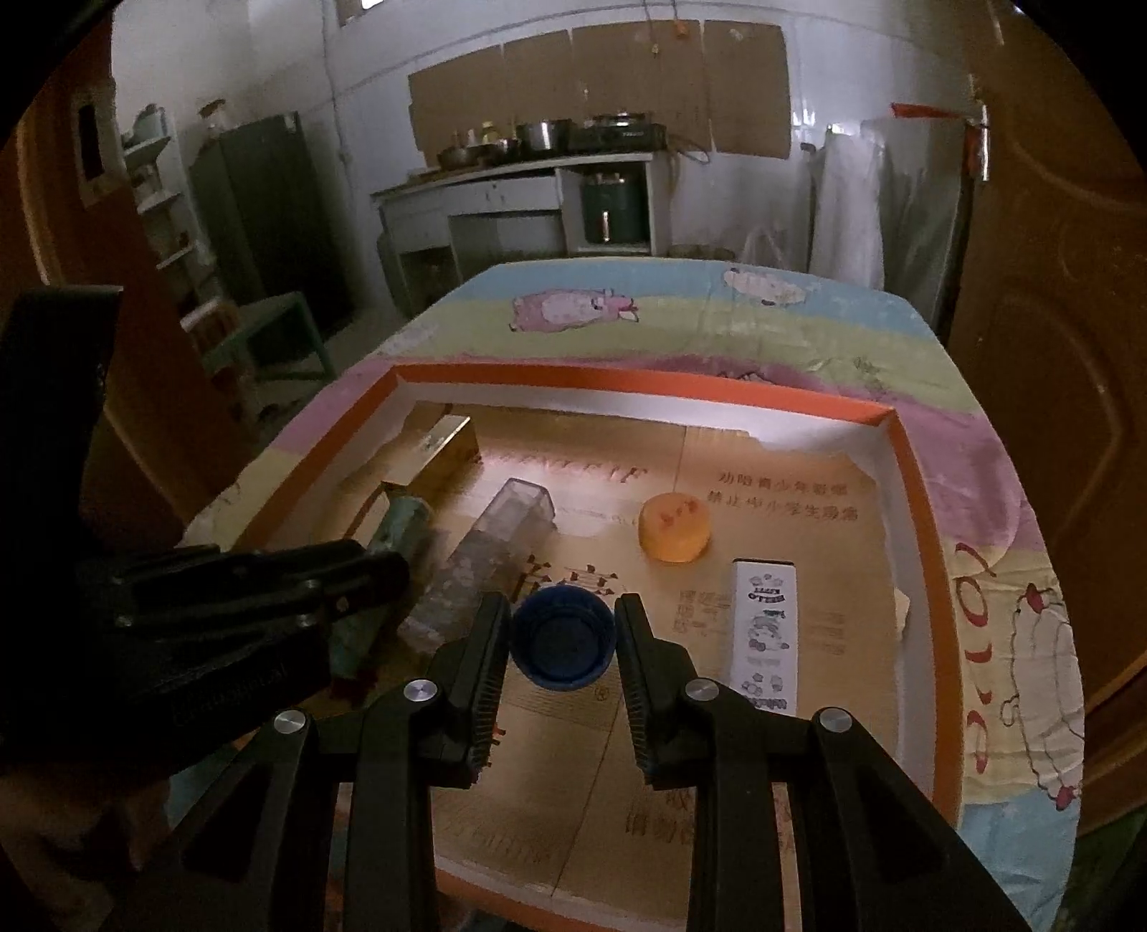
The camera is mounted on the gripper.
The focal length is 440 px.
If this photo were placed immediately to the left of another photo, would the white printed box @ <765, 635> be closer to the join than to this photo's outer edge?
yes

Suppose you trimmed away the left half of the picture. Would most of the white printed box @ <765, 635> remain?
yes

